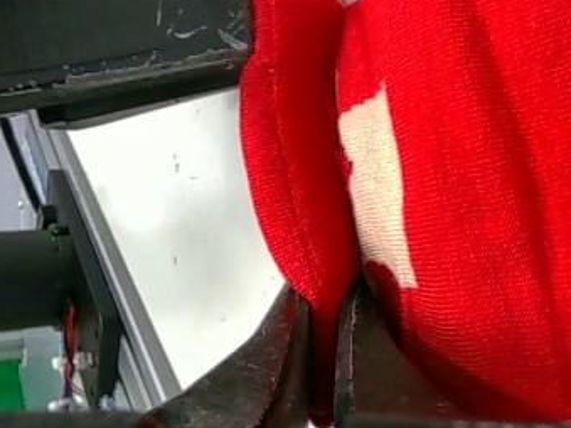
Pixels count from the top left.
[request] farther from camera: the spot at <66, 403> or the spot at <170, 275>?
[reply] the spot at <66, 403>
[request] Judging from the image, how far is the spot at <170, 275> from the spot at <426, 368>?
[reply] 19.4 cm
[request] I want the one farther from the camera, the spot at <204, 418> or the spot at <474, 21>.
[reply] the spot at <474, 21>
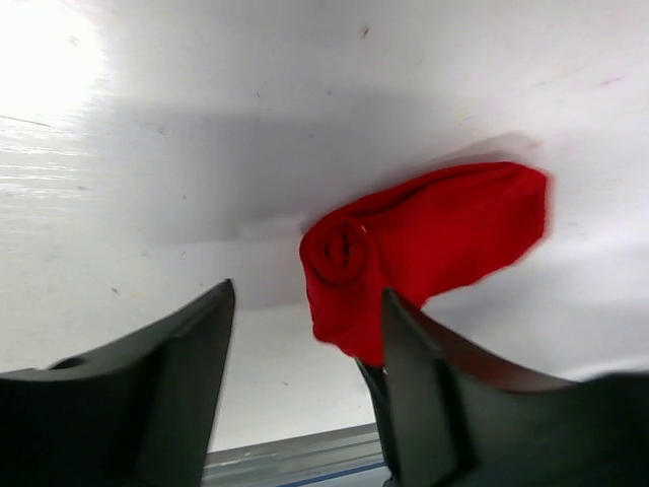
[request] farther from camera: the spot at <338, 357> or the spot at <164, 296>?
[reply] the spot at <338, 357>
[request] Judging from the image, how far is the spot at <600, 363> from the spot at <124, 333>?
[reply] 43.7 cm
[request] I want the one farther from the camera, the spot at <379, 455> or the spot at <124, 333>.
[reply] the spot at <379, 455>
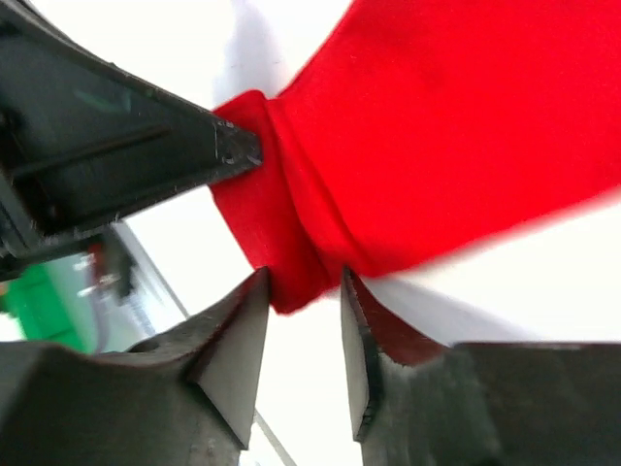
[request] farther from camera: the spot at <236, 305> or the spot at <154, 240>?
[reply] the spot at <154, 240>
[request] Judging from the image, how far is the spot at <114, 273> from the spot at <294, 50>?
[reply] 31.6 cm
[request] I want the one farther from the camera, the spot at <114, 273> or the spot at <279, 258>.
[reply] the spot at <114, 273>
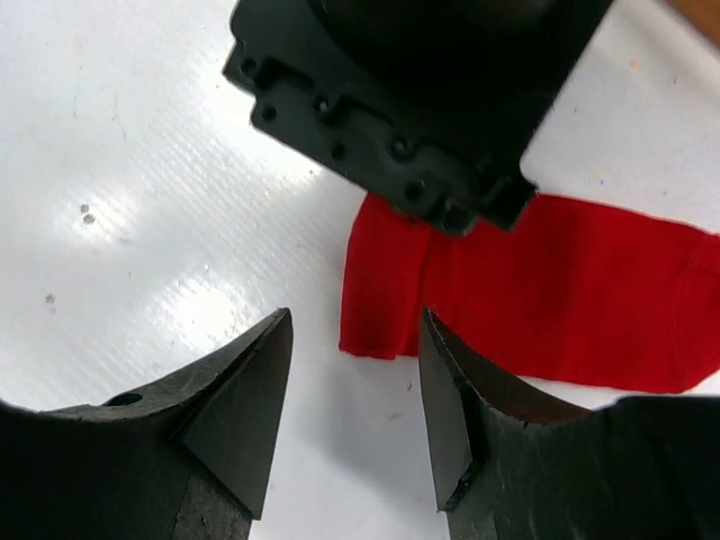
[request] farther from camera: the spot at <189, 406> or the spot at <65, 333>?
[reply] the spot at <65, 333>
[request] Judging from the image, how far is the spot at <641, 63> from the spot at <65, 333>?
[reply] 29.6 cm
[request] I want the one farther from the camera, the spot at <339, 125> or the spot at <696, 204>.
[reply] the spot at <696, 204>
